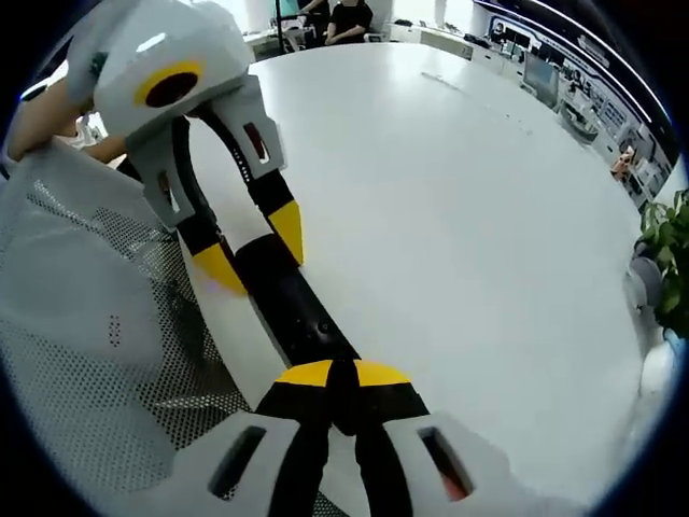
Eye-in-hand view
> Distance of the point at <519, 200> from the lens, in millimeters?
I'd say 195 mm.
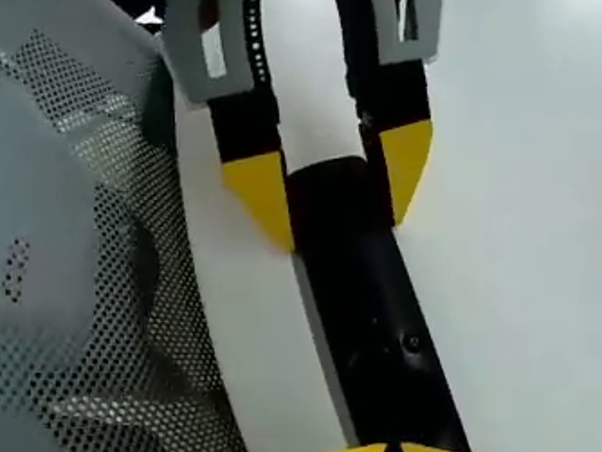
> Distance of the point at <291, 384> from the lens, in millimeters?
I'd say 137 mm.
